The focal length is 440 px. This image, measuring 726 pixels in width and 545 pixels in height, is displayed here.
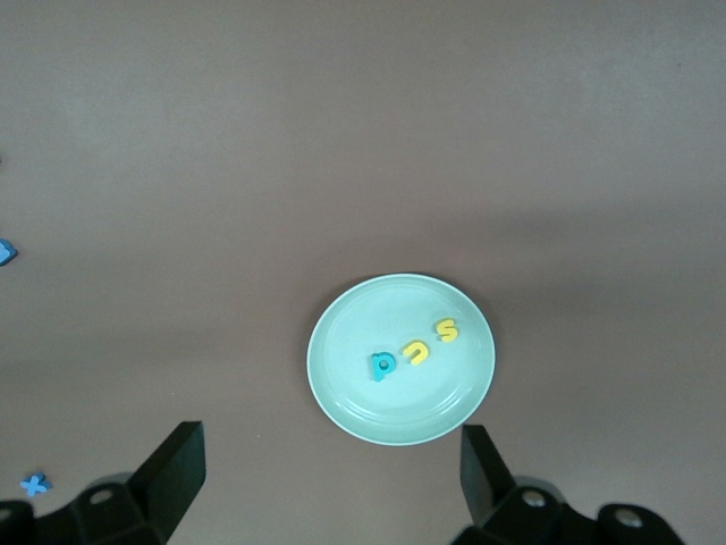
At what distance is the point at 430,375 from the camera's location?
1.600ft

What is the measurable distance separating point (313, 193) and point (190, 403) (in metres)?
0.277

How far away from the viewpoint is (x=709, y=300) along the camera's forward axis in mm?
474

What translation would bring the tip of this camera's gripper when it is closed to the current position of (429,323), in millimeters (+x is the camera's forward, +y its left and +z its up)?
(307, -79, 8)

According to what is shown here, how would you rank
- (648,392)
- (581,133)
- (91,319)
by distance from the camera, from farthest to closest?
1. (648,392)
2. (91,319)
3. (581,133)

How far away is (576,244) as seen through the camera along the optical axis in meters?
0.456

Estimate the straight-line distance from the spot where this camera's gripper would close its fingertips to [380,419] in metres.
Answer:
0.349

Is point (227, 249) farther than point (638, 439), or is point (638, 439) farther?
point (638, 439)

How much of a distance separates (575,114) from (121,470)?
2.088 ft

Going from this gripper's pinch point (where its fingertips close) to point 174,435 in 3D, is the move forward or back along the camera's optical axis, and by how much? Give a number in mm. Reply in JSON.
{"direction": "back", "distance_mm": 28}

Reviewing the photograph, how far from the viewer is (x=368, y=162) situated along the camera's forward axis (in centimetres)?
43.0

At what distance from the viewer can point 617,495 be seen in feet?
1.779

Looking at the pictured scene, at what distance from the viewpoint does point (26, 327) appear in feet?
1.535

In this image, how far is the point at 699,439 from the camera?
52.2 cm

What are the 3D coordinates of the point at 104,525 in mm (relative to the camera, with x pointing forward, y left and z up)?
(96, 57, -55)

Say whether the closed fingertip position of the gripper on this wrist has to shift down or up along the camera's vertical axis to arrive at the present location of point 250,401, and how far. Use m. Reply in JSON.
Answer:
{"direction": "down", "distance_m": 0.084}

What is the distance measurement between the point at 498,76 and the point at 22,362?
0.582 m

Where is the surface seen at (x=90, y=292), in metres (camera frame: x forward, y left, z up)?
(0.459, 0.291, -0.019)

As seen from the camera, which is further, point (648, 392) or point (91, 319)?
point (648, 392)

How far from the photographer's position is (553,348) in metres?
0.487

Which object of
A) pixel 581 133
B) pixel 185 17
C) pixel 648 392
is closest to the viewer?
pixel 185 17

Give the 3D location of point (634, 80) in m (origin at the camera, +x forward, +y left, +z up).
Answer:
(0.415, -0.257, 0.186)

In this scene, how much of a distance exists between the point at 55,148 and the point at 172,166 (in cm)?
11.4

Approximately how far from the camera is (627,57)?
41.0 cm

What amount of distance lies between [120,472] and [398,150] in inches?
19.35

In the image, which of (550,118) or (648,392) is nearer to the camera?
(550,118)

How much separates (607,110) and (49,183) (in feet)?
1.808
